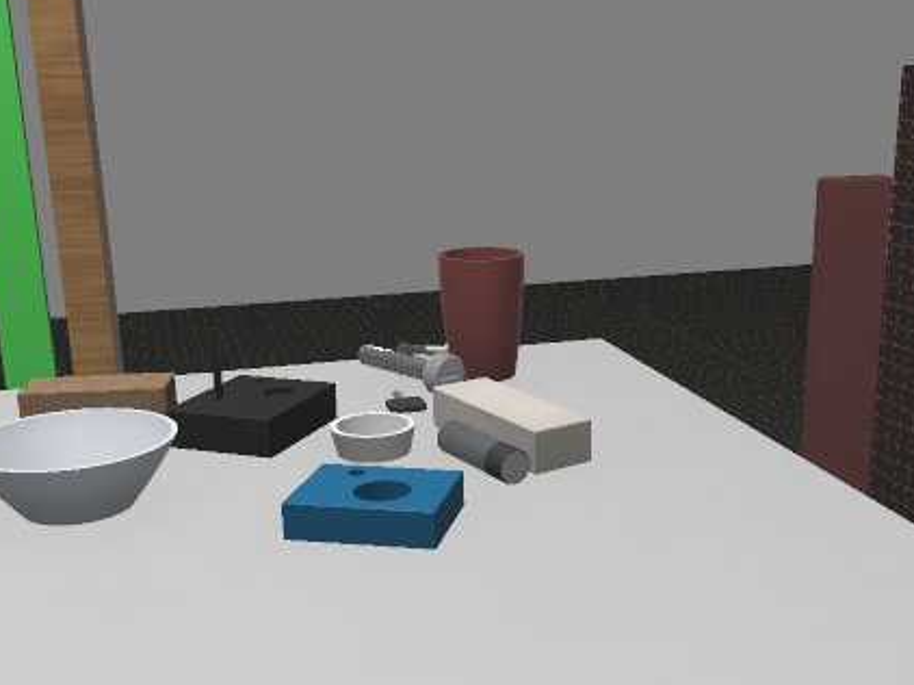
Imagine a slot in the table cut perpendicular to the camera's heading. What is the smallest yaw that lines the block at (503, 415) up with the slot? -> ~59 deg
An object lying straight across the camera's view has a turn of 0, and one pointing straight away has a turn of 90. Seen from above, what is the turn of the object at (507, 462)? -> ~59 deg
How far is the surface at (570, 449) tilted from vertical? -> ~0 deg
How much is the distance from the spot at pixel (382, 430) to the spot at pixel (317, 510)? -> ~16.3 centimetres
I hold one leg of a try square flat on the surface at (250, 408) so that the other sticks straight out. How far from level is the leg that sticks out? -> ~88 deg
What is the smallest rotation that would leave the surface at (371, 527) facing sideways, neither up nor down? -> ~0 deg
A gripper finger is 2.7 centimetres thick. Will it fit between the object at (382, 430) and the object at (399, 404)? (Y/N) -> Y
